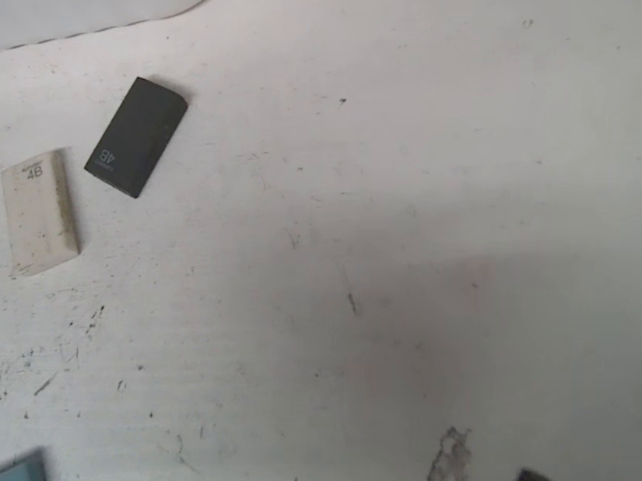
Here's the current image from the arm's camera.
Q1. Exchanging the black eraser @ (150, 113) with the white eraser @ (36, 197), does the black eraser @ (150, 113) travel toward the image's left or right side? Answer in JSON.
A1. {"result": "left"}

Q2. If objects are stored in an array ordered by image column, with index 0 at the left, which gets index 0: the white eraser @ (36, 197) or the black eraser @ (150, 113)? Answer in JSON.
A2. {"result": "the white eraser"}

